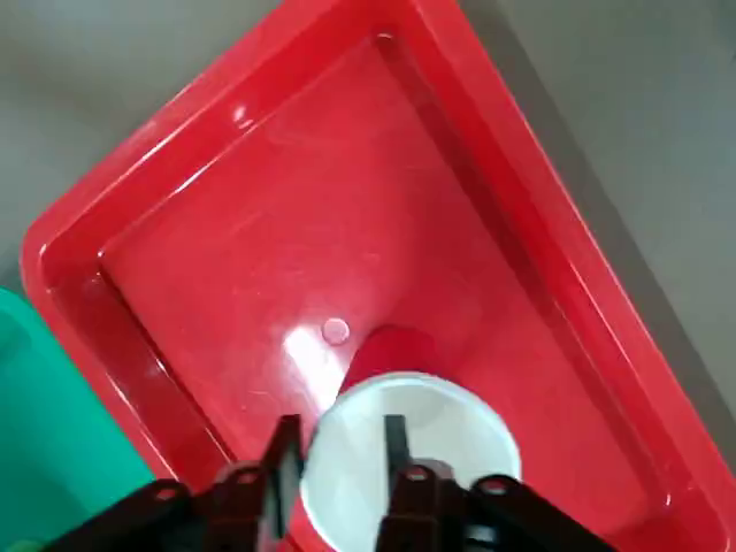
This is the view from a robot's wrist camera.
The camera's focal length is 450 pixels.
| the surface at (x=416, y=339) depth from viewpoint | 21.6 centimetres |
| the red cup at (x=460, y=431) distance from lens | 13.3 centimetres |
| the red tray at (x=286, y=229) vs the surface at (x=227, y=500) closest | The surface at (x=227, y=500) |
| the surface at (x=247, y=93) depth | 20.0 centimetres |
| point-to-point distance the surface at (x=247, y=93)–the red tray at (x=286, y=229) | 6.8 centimetres |
| which farther the surface at (x=432, y=146) or the surface at (x=48, y=108) | The surface at (x=48, y=108) |
| the surface at (x=569, y=213)–the red cup at (x=460, y=431) distance | 10.2 centimetres |
